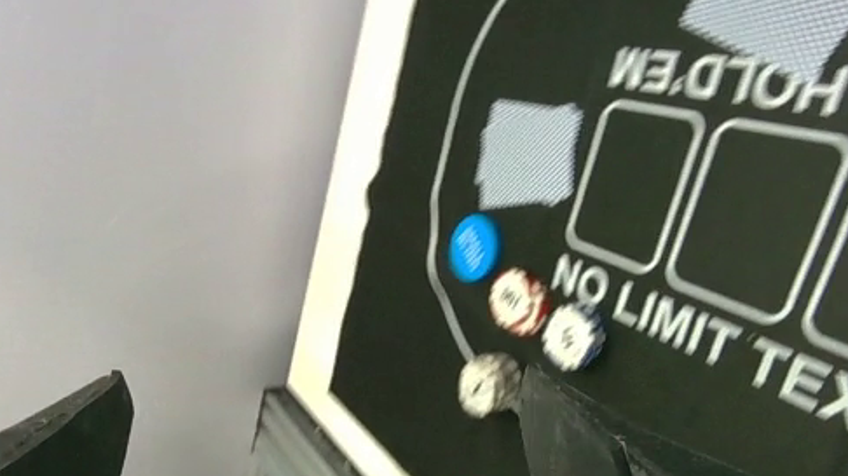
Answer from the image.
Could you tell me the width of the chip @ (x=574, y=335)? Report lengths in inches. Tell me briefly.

1.7 inches or so.

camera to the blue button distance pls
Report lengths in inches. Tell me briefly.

20.8 inches or so.

